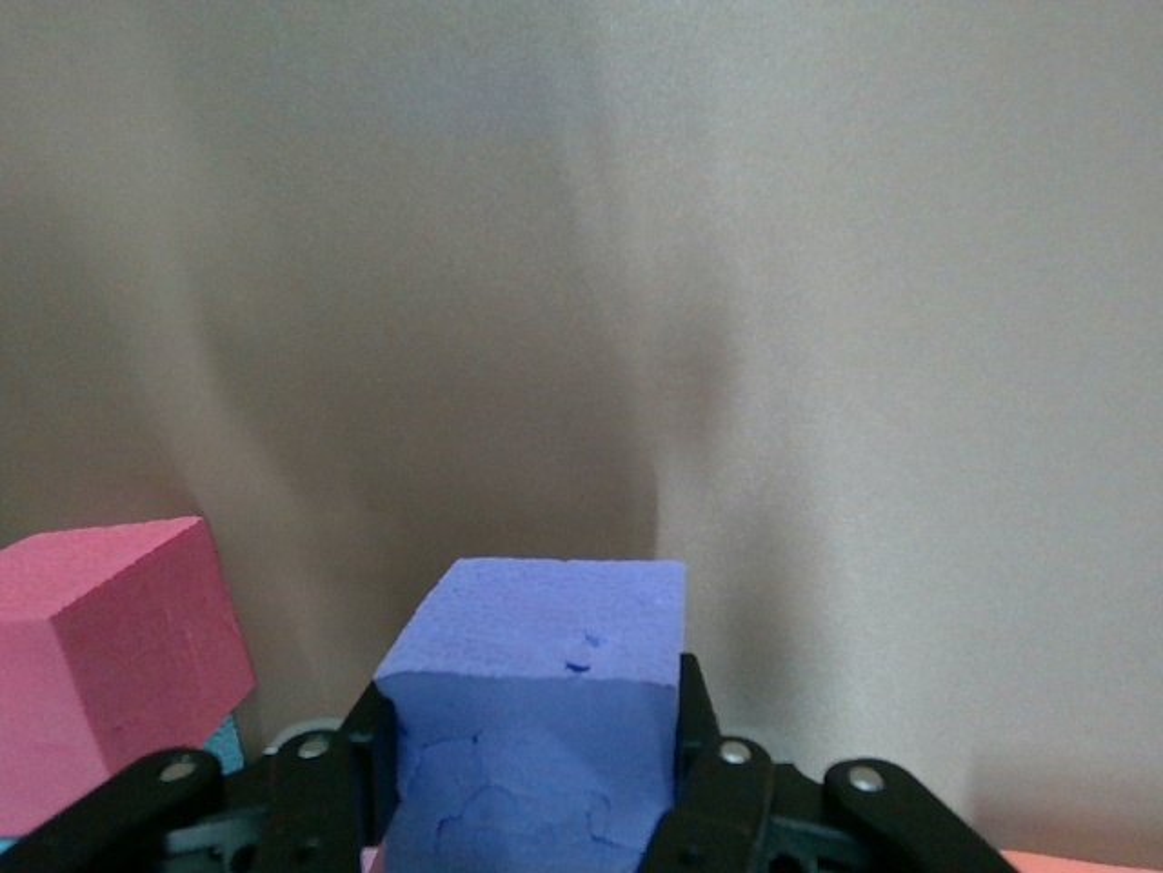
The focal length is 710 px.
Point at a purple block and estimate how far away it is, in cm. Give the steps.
Pixel: (531, 677)
Opposite edges: (399, 714), (675, 720)
Size in the image = sqrt((675 - 399)**2 + (720 - 714)**2) = 276 px
True size ~ 5.1 cm
Distance = focal length * true size / size in the image = 710 * 5.1 / 276 = 13.1 cm
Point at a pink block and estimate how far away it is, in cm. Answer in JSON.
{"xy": [122, 653], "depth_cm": 17.6}
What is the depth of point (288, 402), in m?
0.202
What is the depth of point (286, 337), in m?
0.197
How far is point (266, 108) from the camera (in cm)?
18.2
